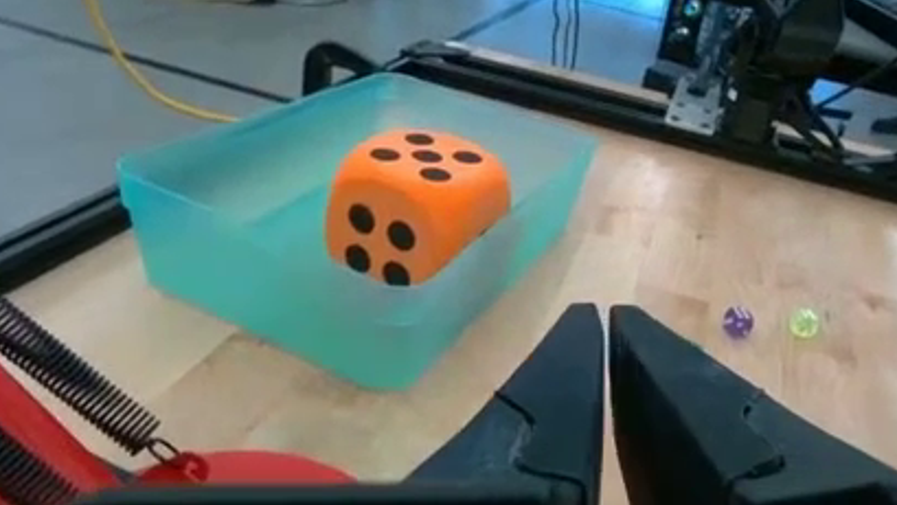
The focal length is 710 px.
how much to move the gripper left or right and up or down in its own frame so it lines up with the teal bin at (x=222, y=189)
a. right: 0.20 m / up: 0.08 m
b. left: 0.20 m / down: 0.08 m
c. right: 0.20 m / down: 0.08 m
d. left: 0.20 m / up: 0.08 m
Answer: b.
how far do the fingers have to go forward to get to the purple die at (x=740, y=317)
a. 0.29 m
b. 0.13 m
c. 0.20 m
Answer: a.
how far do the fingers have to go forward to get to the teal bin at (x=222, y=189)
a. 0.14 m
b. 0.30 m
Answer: b.
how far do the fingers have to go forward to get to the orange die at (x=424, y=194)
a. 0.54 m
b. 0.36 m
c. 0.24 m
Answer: c.
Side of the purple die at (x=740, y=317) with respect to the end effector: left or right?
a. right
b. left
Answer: a.
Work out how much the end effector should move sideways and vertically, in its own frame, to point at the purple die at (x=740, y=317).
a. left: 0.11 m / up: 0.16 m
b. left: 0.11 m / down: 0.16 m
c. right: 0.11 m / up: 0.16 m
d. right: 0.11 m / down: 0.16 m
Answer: d.
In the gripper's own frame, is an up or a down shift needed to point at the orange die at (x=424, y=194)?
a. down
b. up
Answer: a.
